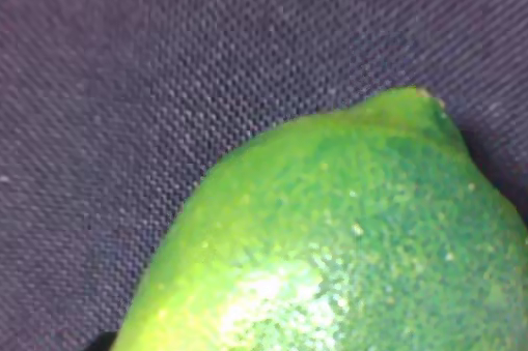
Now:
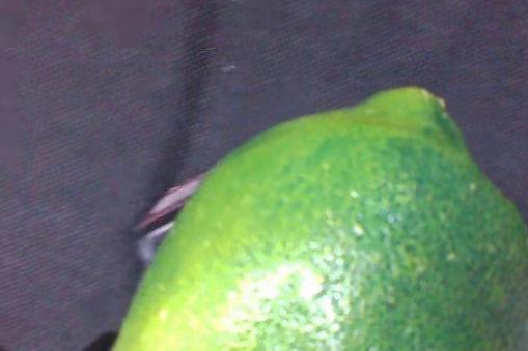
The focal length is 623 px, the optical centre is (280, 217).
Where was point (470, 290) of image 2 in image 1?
moved
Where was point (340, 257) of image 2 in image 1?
moved
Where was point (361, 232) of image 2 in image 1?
moved
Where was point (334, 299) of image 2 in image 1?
moved
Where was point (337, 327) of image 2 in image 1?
moved
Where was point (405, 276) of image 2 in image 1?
moved
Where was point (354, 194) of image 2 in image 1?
moved
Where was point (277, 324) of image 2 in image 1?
moved
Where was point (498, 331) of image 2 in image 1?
moved
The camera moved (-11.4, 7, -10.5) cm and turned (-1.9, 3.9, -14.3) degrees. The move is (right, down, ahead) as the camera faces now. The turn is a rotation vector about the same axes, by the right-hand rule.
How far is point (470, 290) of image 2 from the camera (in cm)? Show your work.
Match in image 1: it moved, so can't triangulate
Depth ≈ 8.4 cm
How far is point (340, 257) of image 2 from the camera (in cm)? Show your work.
Match in image 1: it moved, so can't triangulate
Depth ≈ 8.1 cm
